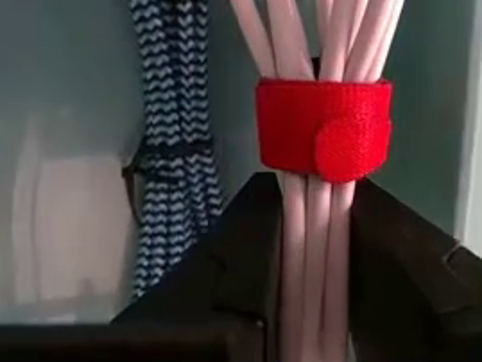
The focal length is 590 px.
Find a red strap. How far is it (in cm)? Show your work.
Location: (321, 124)
Edges: (258, 130), (389, 130)
Span in pixels = 389 - 258 = 131 px
Physical span ~ 1.9 cm
Depth = focal length * physical span / span in pixels = 590 * 1.9 / 131 = 8.6 cm
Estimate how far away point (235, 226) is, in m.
0.08
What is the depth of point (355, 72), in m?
0.09
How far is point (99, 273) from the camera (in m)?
0.14
